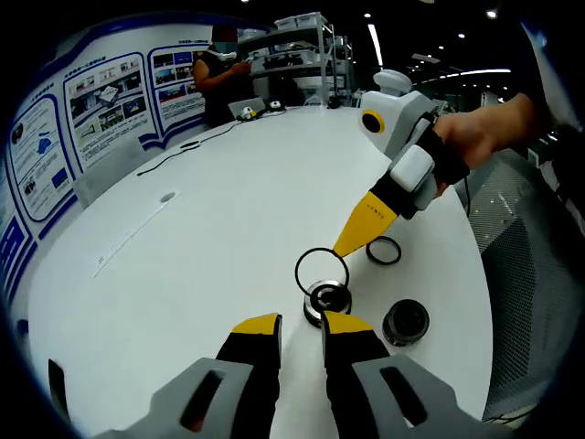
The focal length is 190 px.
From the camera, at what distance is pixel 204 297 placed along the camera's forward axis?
183 millimetres

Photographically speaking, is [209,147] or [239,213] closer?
[239,213]

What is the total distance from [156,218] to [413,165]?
41.3cm

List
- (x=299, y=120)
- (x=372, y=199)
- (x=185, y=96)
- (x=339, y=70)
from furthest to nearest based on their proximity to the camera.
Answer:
1. (x=339, y=70)
2. (x=185, y=96)
3. (x=299, y=120)
4. (x=372, y=199)

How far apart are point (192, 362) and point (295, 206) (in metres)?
0.250

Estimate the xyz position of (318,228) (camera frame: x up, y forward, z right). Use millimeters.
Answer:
(-5, 255, 28)

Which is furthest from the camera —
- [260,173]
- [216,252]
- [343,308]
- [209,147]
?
[209,147]

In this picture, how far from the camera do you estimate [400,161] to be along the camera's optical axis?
116 mm

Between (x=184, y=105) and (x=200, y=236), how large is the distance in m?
2.289

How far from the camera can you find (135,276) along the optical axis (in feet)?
0.665

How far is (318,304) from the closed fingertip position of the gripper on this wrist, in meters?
0.040

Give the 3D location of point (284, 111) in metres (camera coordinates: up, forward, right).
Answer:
(0.810, 1.220, -0.091)

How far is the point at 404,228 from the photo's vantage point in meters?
0.241

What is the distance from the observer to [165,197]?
374mm

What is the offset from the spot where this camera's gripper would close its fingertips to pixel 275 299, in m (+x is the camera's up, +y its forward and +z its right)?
(-0.015, 0.065, -0.025)

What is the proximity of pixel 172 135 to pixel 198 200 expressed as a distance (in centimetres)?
208.1

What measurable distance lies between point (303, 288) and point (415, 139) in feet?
0.545

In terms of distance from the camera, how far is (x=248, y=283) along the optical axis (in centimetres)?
19.7

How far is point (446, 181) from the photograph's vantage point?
0.514 feet

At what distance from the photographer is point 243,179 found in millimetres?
388

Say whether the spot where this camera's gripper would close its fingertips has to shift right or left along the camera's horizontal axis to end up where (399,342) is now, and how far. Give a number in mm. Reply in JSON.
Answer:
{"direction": "right", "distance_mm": 80}

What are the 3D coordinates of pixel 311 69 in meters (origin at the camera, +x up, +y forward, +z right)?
(1.858, 1.776, 0.164)

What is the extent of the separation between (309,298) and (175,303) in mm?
153

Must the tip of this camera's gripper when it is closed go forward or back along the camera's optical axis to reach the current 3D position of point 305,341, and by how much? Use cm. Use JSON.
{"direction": "forward", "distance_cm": 3.0}

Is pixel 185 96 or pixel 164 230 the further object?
pixel 185 96

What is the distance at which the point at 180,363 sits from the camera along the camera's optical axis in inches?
4.85
